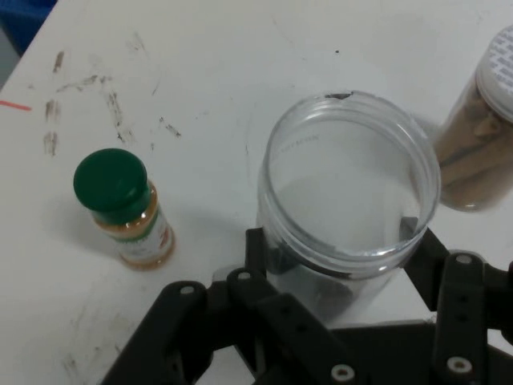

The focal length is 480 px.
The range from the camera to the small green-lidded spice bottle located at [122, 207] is 0.248 m.
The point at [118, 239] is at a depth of 0.280 m.
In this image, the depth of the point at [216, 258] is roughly 0.335 m.
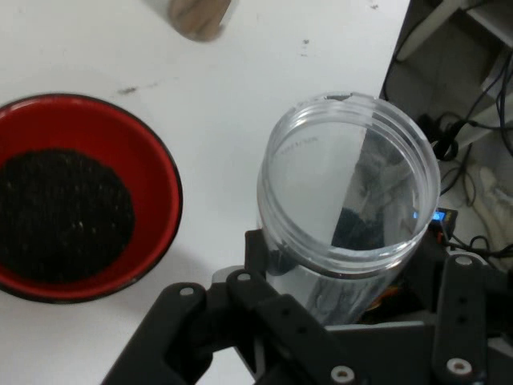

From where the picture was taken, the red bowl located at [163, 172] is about 0.373 m away.
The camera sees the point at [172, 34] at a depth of 0.488 m.
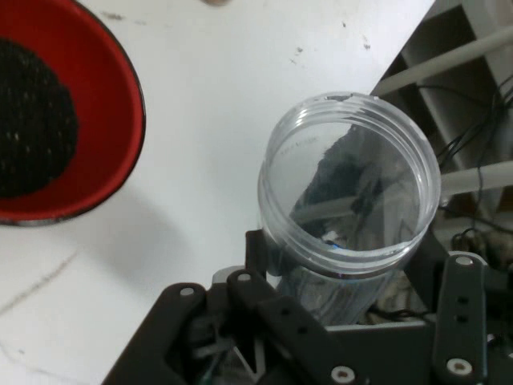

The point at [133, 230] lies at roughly 0.381 m from the camera.
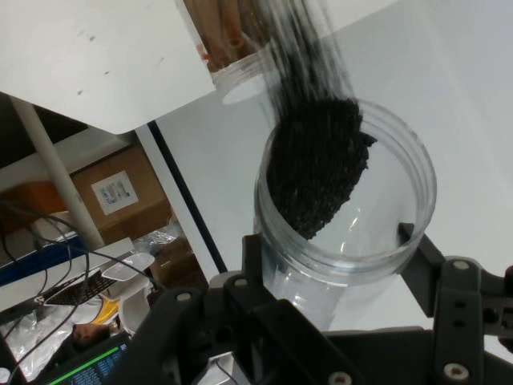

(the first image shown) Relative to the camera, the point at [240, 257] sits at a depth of 0.335 m.
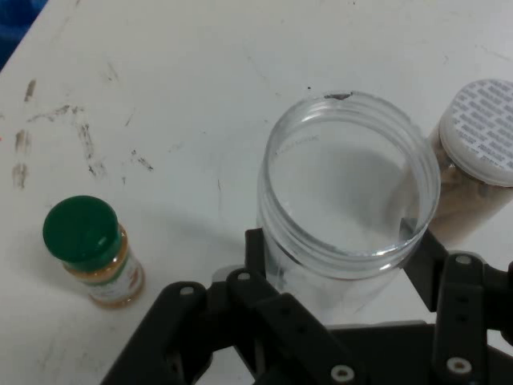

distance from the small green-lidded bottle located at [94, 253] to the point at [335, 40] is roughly 0.312 m
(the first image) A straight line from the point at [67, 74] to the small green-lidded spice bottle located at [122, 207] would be 0.210 m long.
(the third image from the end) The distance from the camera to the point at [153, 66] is 0.416 m.
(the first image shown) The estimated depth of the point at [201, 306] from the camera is 0.136 m.
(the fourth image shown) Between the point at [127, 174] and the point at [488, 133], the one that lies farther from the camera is the point at [127, 174].
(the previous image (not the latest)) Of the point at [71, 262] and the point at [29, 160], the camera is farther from the point at [29, 160].
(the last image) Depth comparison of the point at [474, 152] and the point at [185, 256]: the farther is the point at [185, 256].
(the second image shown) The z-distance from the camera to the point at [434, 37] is 1.473 m.
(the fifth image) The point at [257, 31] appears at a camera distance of 0.454 m.
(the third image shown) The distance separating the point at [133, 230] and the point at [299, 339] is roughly 0.296 m.
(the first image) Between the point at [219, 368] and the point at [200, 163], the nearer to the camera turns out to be the point at [219, 368].
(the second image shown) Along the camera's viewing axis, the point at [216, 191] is 0.448 m out.
